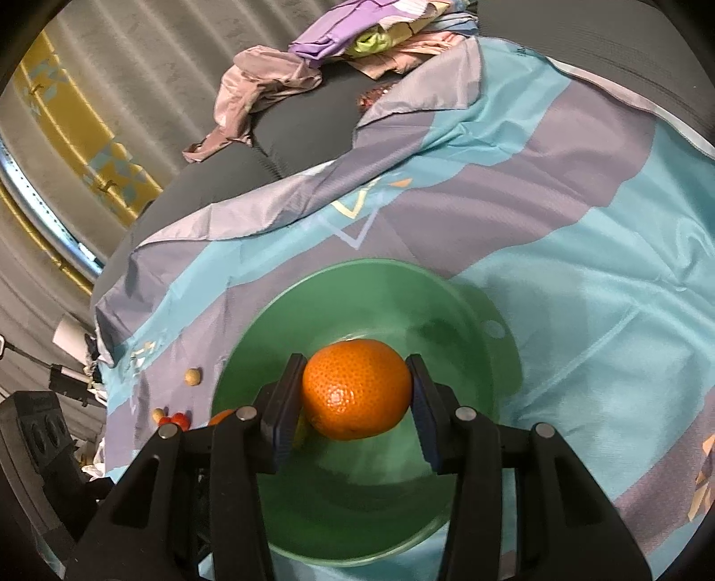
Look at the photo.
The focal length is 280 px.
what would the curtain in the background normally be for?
Covering a window to block light and give privacy.
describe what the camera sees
A black gripper holds an orange fruit over a round green container on a patterned sheet, with small round items to the left and a pile of clothes behind.
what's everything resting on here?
A blue and grey patterned fabric sheet.
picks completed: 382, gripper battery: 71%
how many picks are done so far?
382 picks
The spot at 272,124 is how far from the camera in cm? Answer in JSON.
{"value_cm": 47.0}
